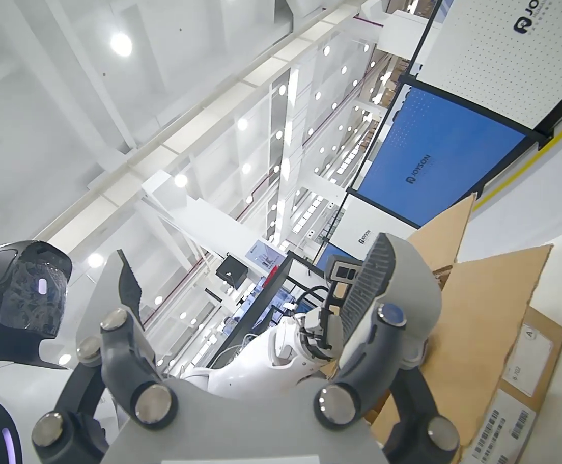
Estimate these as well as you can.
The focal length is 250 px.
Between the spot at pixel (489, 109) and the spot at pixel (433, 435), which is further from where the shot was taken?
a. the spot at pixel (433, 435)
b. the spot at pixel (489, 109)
b
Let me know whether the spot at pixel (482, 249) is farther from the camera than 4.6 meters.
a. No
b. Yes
a
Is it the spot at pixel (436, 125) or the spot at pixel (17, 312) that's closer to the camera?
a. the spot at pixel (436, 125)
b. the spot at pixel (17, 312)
b
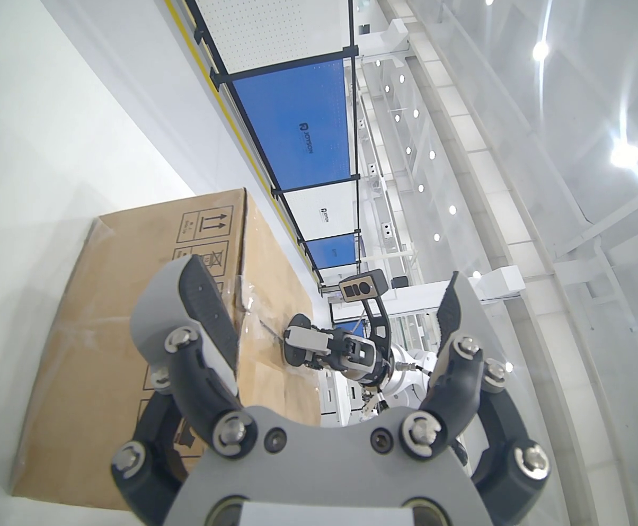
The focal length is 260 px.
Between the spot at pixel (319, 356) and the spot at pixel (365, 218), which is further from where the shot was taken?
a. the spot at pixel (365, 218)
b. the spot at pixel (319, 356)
a
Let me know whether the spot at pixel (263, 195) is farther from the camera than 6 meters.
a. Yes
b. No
b
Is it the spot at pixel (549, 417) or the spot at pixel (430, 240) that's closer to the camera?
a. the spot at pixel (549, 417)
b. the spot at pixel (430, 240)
a
